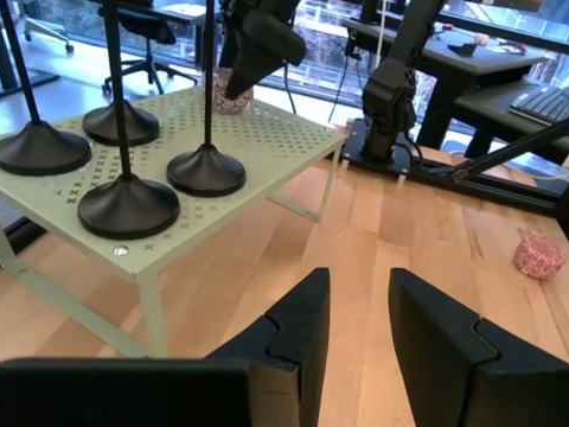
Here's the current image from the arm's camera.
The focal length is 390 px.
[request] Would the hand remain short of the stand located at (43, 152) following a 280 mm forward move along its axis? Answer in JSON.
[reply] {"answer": false}
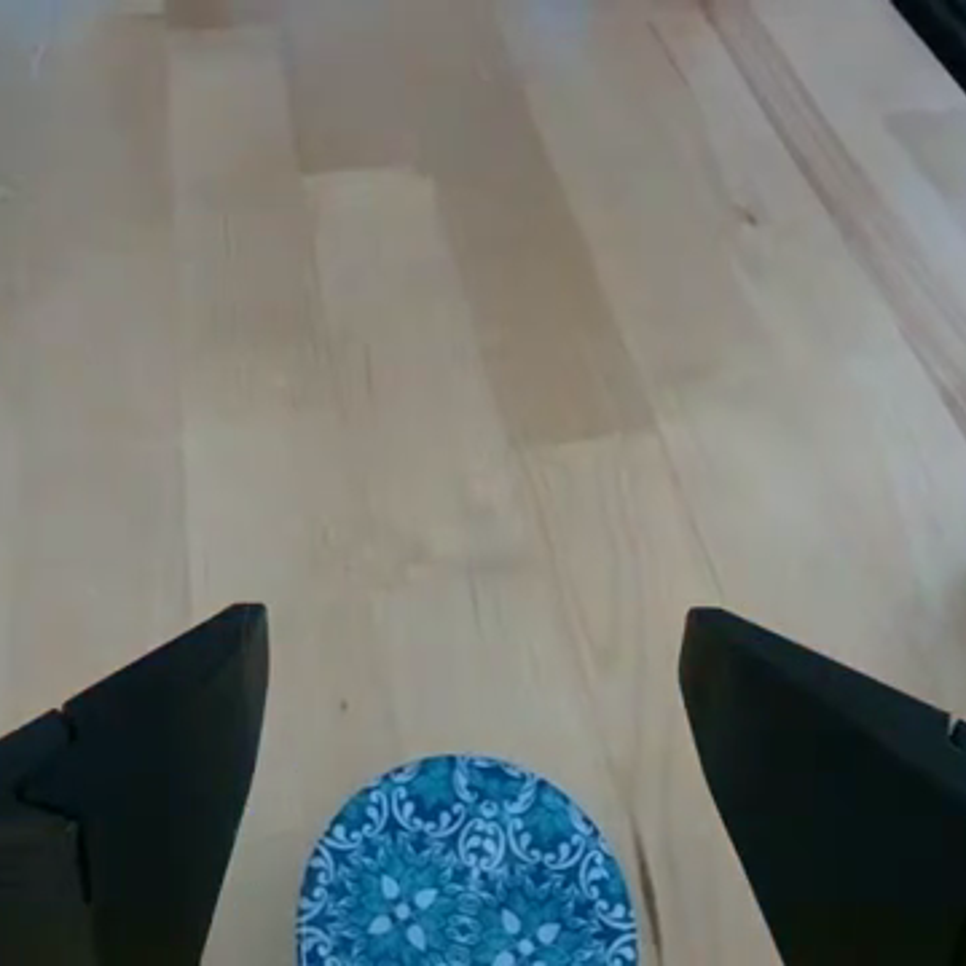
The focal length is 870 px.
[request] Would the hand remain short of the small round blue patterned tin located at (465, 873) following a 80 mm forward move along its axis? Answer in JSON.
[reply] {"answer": false}
